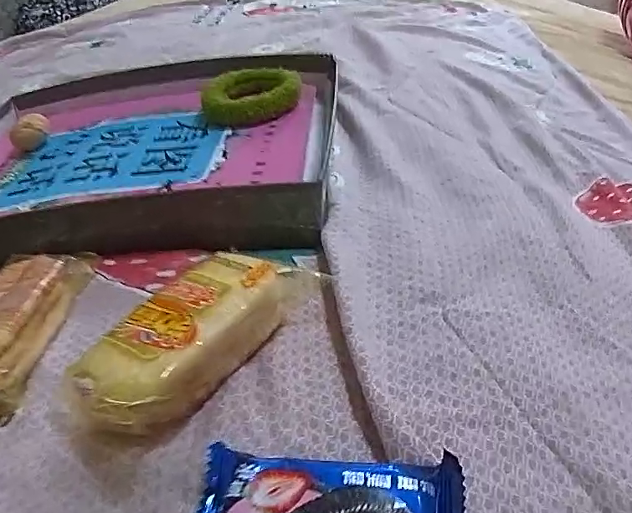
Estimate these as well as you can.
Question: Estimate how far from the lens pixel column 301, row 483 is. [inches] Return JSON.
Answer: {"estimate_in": 4.7}

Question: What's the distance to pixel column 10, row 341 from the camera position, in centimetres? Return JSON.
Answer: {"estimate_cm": 17.4}

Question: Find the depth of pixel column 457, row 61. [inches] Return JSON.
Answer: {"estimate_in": 19.3}

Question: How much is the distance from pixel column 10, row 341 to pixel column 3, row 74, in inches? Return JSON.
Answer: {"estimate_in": 24.3}

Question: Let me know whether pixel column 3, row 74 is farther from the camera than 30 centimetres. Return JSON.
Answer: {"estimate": true}

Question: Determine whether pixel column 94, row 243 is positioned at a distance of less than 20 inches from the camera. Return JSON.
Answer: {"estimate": true}

